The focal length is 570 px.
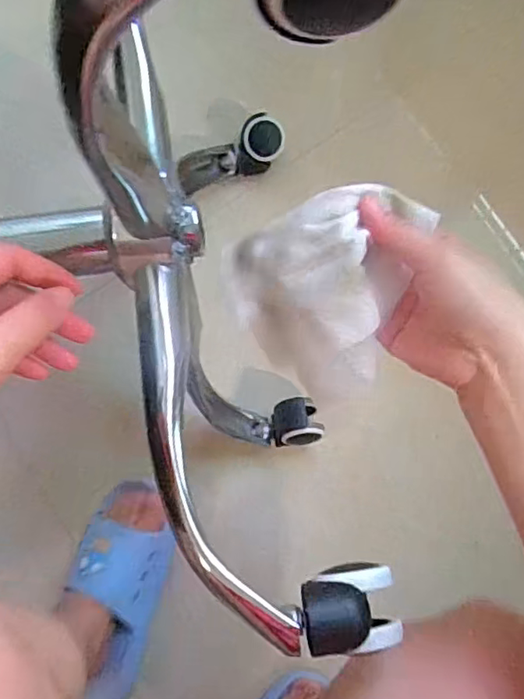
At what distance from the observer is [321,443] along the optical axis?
63.4 centimetres

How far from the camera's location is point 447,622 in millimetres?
363

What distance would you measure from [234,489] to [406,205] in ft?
1.38

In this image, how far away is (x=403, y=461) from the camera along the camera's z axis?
0.58 m

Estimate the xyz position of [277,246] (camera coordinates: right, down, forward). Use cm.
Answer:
(0.9, -5.8, 31.9)

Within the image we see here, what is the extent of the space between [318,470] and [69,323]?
0.40 m

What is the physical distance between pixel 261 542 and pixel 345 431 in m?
0.15

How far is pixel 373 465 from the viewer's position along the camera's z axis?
0.60 m

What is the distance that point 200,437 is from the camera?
2.087 feet

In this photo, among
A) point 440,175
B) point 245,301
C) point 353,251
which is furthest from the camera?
point 440,175

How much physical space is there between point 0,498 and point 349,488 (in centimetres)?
41.2

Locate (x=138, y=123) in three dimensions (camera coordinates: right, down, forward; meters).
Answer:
(-0.087, -0.160, 0.404)

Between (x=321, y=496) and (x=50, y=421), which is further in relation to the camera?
(x=50, y=421)

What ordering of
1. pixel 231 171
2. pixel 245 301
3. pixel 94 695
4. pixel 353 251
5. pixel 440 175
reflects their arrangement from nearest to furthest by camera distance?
pixel 353 251 < pixel 245 301 < pixel 94 695 < pixel 231 171 < pixel 440 175

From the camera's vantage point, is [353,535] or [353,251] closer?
[353,251]

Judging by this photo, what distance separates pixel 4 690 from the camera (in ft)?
0.88

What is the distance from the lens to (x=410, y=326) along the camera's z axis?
311 mm

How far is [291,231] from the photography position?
1.021 ft

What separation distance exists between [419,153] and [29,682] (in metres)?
0.70

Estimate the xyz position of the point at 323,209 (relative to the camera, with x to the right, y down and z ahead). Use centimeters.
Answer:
(3.2, -7.4, 30.1)

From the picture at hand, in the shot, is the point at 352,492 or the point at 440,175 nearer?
the point at 352,492

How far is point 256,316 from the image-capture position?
13.41 inches

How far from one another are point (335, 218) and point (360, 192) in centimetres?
2.0
